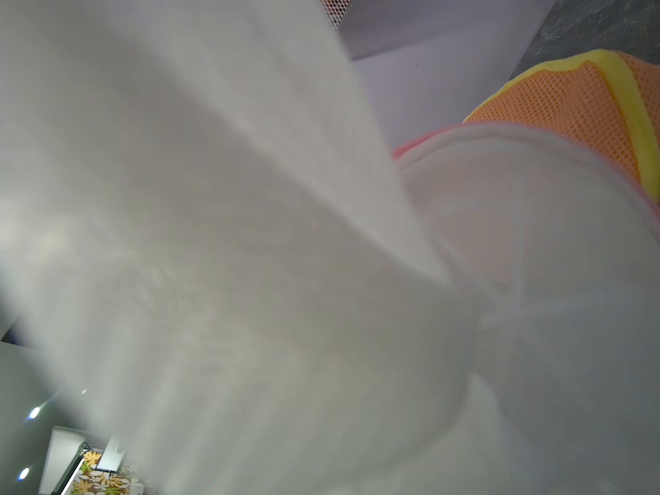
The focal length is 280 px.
Need to know the nearer one: pixel x=656, y=47 or pixel x=495, y=28.
Answer:
pixel x=656, y=47
Need to know the nearer one: pixel x=642, y=104 or pixel x=432, y=97.
Answer:
pixel x=642, y=104
Need to know the nearer one: pixel x=515, y=39 or pixel x=272, y=427.
Answer:
pixel x=272, y=427
Give the depth of pixel x=423, y=99 relative to the camera. No need to be exact. Say it as you would aloud.
Answer:
fifty-one centimetres
What's the 3D distance pixel x=495, y=28 to pixel x=515, y=39? No need to be exact. Say it as you would aloud.
Answer:
four centimetres
Say how far pixel x=642, y=104 is from pixel x=272, y=427. No need to be exact. Say it as you would aloud.
Answer:
twenty-six centimetres
Checking: how far is pixel x=656, y=47 from pixel x=432, y=97? No need to be exact. Say it as you would aloud.
Answer:
twenty-nine centimetres
